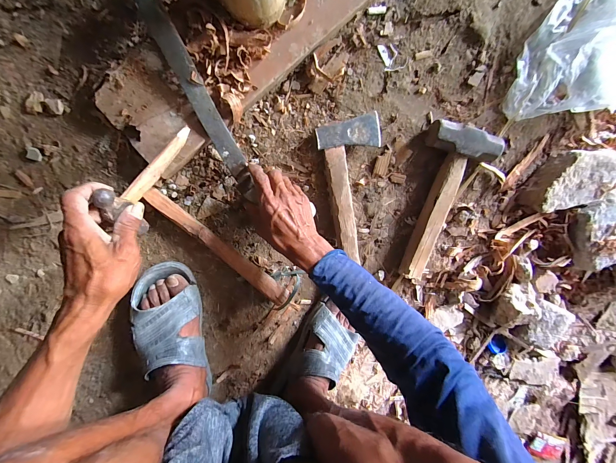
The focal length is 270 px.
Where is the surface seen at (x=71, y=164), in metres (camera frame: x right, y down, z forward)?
(-0.364, -0.103, 0.409)

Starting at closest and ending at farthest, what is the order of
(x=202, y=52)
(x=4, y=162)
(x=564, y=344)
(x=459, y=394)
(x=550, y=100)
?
(x=459, y=394), (x=202, y=52), (x=4, y=162), (x=550, y=100), (x=564, y=344)

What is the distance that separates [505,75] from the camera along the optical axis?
1.483ft

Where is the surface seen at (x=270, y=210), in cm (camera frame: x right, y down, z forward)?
(-5.1, -2.8, 35.9)

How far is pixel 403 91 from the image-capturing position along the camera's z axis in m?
0.440

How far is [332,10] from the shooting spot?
1.236 ft

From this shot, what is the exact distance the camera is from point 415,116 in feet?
1.485

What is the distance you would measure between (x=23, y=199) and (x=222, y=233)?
1.008 ft

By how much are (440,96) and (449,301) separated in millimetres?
400

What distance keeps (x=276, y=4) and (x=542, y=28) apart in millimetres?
421

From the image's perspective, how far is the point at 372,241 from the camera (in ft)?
1.642

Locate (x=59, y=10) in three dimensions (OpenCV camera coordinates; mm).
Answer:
(-345, -306, 369)

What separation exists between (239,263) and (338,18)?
1.291 feet

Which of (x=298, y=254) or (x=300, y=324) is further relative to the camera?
(x=300, y=324)

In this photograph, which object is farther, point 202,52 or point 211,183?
point 211,183

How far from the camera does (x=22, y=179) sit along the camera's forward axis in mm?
408

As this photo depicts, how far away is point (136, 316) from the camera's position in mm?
416

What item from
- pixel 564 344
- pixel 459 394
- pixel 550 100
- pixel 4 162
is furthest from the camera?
pixel 564 344

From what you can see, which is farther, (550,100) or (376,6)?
(550,100)

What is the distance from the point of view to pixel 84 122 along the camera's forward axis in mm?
398

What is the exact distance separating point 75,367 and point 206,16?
434 millimetres

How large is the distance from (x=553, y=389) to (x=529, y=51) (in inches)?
28.92

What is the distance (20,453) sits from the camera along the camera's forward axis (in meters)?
0.181
